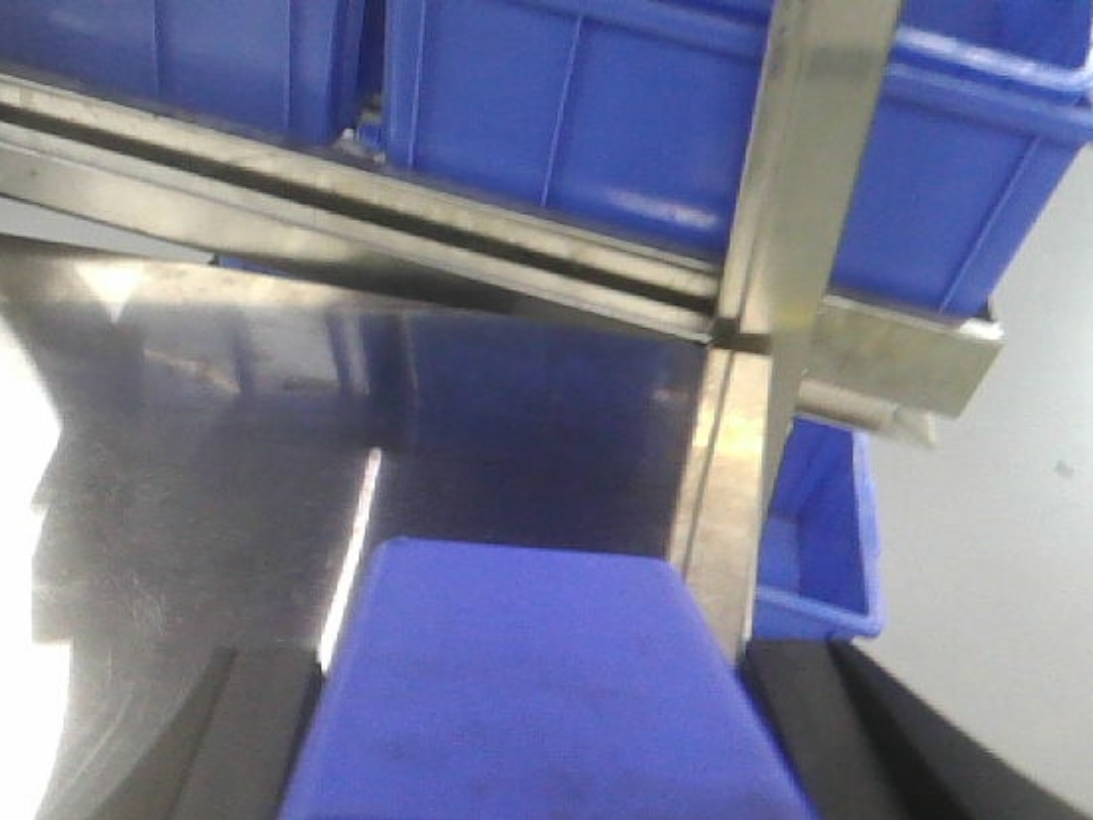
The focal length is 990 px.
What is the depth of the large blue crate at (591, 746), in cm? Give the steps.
Actual span ~ 4.0 cm
Edge pixels: (302, 746), (774, 746)
Span in pixels = 774 - 302 = 472 px
Depth = focal length * actual span / span in pixels = 990 * 4.0 / 472 = 8.4 cm
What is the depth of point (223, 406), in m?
0.568
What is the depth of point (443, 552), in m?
0.120
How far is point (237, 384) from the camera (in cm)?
58.4
